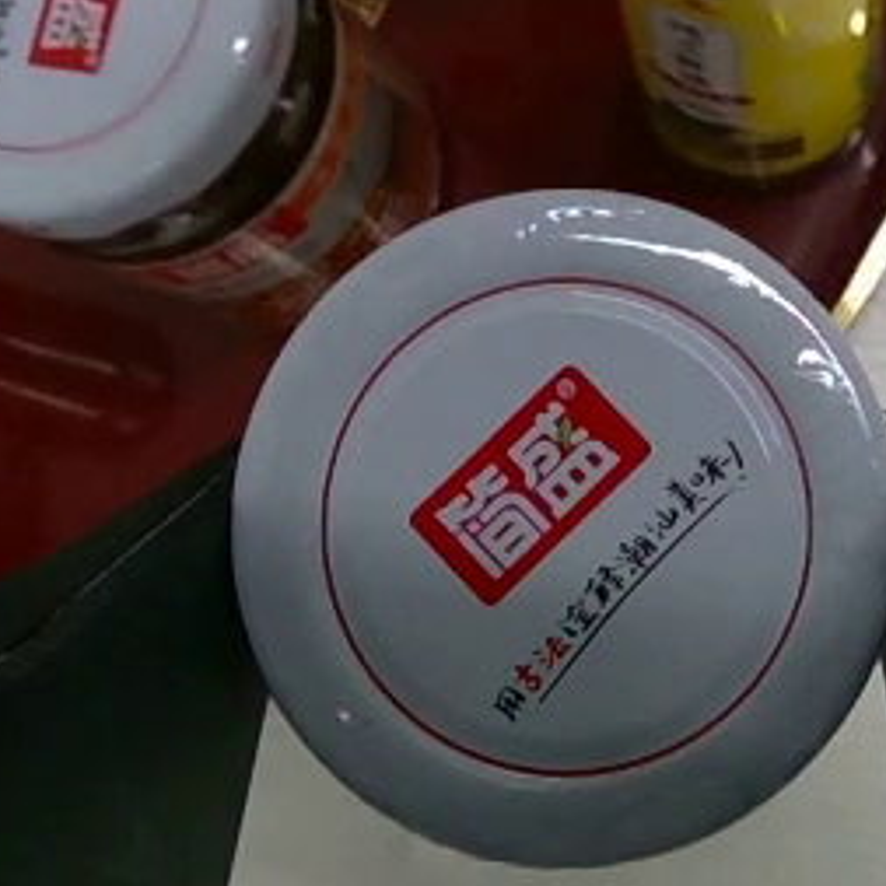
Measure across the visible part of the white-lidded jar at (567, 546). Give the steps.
Actual size ≈ 5.9 cm
Opposite edges: (567, 194), (567, 863)
Apparent size = 863 - 194 = 669 px
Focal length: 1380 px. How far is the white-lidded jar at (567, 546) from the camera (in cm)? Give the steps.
Distance from the camera = focal length * actual size / apparent size = 1380 * 5.9 / 669 = 12.2 cm
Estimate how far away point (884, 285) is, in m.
0.262
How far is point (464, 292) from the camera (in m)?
0.125
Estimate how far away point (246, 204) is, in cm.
20.0
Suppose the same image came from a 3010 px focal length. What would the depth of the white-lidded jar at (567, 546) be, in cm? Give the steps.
Distance from the camera = focal length * actual size / apparent size = 3010 * 5.9 / 669 = 26.5 cm
